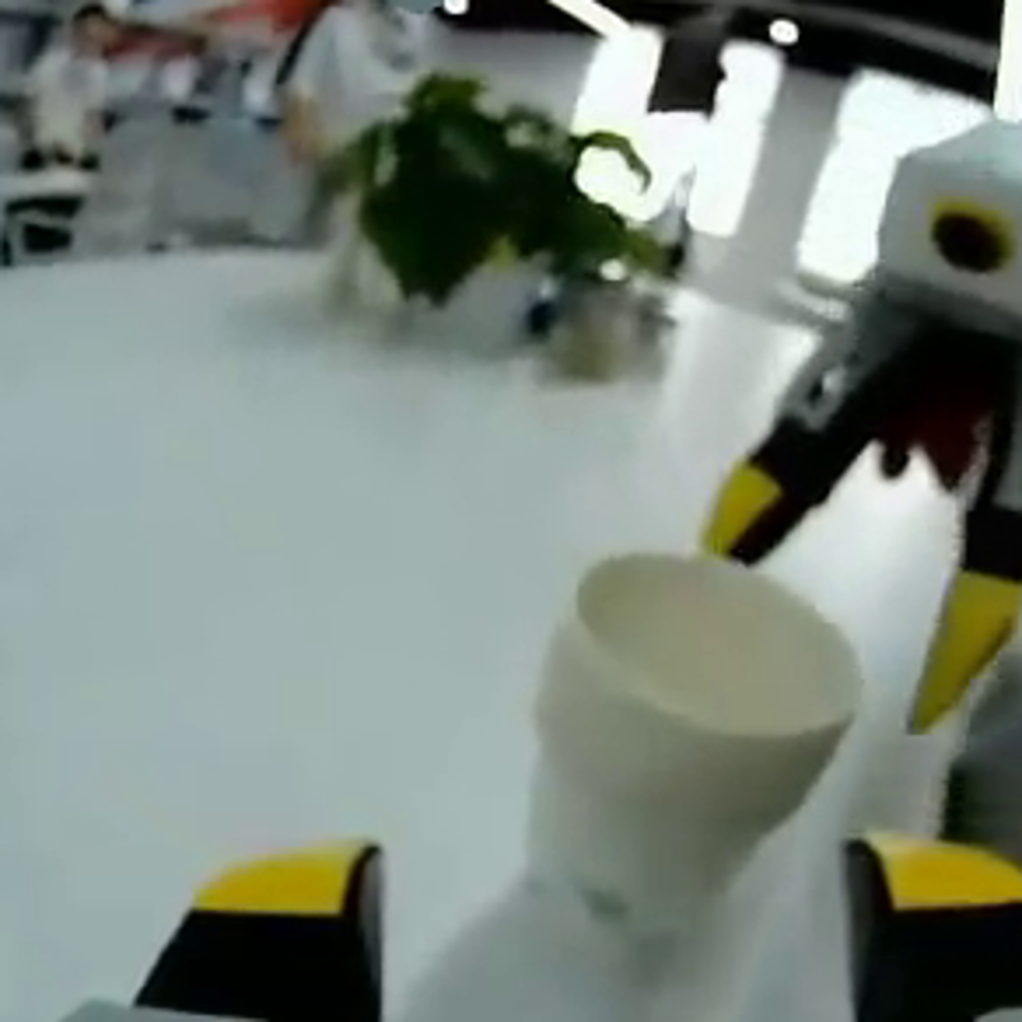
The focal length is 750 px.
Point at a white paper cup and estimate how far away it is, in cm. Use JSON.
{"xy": [673, 666], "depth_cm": 19.6}
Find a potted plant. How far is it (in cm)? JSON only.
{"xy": [463, 187], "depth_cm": 67.7}
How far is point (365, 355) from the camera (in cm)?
70.2
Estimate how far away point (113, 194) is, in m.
1.78
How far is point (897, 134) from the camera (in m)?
4.42
